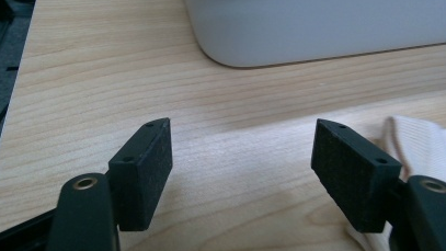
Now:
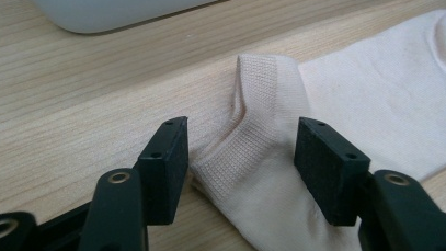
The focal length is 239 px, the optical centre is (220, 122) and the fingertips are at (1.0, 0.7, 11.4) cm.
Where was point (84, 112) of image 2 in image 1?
[236, 140]
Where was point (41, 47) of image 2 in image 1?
[190, 72]
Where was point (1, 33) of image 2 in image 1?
[156, 54]
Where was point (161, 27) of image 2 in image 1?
[295, 72]
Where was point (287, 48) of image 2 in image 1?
[415, 112]
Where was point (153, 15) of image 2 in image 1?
[292, 59]
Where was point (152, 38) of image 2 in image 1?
[289, 81]
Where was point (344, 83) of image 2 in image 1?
out of view
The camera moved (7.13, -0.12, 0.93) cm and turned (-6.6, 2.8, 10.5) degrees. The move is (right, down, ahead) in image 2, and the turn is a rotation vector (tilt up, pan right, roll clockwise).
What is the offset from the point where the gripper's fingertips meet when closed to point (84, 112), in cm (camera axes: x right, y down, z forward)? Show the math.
Match in image 1: (236, 140)
Lens distortion: small
Without the rotation = (236, 140) rotated by (6.6, -2.8, -10.5) degrees = (225, 110)
Shift in x = 225 - 84 = 141 px
Pixels from centre = 225 - 220 = 5 px
Depth = (focal length · move right - pixels from centre · move ahead) / shift = (239 · 7.13 - 5 · 0.93) / 141 = (1704.07 - 4.65) / 141 = 1699.42 / 141 = 12.1 cm
Right of the camera = (x - centre x) · depth / focal length = (84 - 220) · 12.1 / 239 = -6.9 cm
Down from the camera = (y - centre y) · depth / focal length = (112 - 122) · 12.1 / 239 = -0.5 cm
From the fingertips = (right, down, depth) - fingertips = (-6.9, -0.5, 12.1) - (1.0, 0.7, 11.4) = (-7.9, -1.2, 0.7) cm
Between the fingers? no
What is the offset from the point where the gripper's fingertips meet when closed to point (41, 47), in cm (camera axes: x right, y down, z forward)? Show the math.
Match in image 1: (190, 72)
Lens distortion: small
Without the rotation = (190, 72) rotated by (6.6, -2.8, -10.5) degrees = (165, 50)
Shift in x = 165 - 41 = 124 px
Pixels from centre = 165 - 220 = -55 px
Depth = (focal length · move right - pixels from centre · move ahead) / shift = (239 · 7.13 - (-55) · 0.93) / 124 = (1704.07 - (-51.15)) / 124 = 1755.22 / 124 = 14.2 cm
Right of the camera = (x - centre x) · depth / focal length = (41 - 220) · 14.2 / 239 = -10.6 cm
Down from the camera = (y - centre y) · depth / focal length = (47 - 122) · 14.2 / 239 = -4.5 cm
From the fingertips = (right, down, depth) - fingertips = (-10.6, -4.5, 14.2) - (1.0, 0.7, 11.4) = (-11.6, -5.2, 2.8) cm
Between the fingers? no
